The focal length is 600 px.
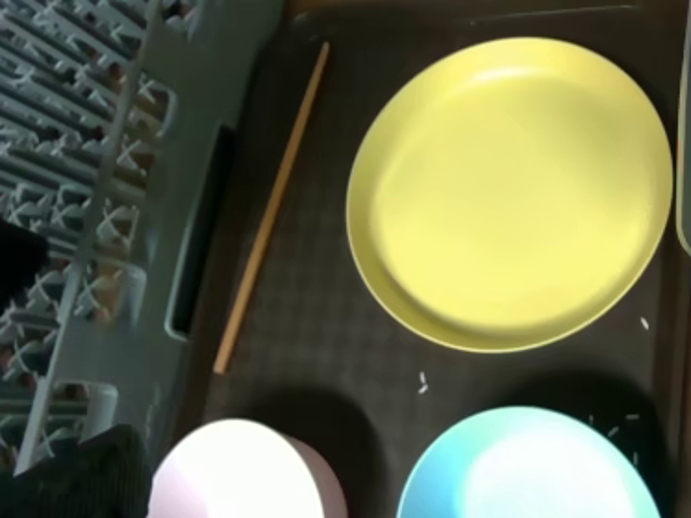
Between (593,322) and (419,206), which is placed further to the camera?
(419,206)

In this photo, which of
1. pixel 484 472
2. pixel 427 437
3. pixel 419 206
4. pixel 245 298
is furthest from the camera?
pixel 245 298

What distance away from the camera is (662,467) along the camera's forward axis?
10.49 inches

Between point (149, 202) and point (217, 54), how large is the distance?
0.379 ft

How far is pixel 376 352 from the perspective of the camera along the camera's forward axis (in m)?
0.36

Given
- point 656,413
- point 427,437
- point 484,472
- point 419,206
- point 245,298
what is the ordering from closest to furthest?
point 656,413
point 484,472
point 427,437
point 419,206
point 245,298

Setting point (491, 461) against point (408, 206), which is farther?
point (408, 206)

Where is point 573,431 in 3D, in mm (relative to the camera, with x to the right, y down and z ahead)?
(107, 81, 269)

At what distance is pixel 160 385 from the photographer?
39.8 centimetres

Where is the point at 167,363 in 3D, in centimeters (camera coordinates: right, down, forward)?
(-11.1, 6.7, 40.3)

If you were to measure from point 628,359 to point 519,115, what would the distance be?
0.512ft

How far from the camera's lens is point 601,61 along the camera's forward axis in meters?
0.32

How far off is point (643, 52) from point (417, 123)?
0.14 metres

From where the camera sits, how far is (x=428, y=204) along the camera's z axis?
0.36 m

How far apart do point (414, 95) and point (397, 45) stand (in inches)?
2.15

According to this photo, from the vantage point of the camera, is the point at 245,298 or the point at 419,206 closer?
the point at 419,206

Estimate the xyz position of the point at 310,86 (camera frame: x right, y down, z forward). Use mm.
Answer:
(-23, -121, 430)

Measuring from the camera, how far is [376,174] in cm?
38.1

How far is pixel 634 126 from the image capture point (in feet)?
1.02

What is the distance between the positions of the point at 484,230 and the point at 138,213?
0.21 metres

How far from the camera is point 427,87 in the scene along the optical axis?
0.37 metres

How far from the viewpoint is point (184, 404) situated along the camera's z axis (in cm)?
40.6

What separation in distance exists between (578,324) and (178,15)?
31.8 centimetres
